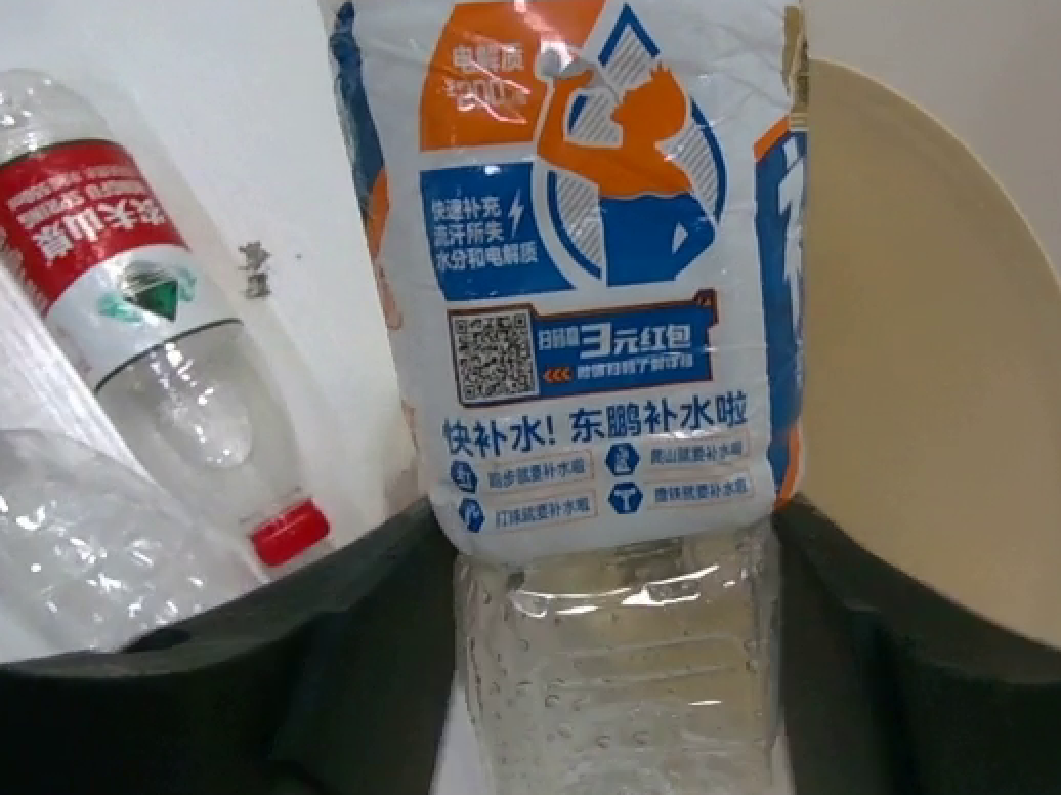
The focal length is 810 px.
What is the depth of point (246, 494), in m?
0.377
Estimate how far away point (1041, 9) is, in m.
0.407
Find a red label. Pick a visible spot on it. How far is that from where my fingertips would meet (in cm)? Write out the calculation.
Where the fingertips would meet: pixel (617, 497), depth ≈ 14.9 cm
Red label: pixel (64, 205), depth ≈ 31.1 cm
Forward = object depth − fingertip depth = 31.1 − 14.9 = 16.2 cm
Right of the fingertips ≈ -22.3 cm
Down from the fingertips ≈ -9.3 cm
Distance = √(forward² + right² + down²) = √(16.2² + (-22.3)² + (-9.3)²) = 29.1 cm
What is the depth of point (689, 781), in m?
0.143
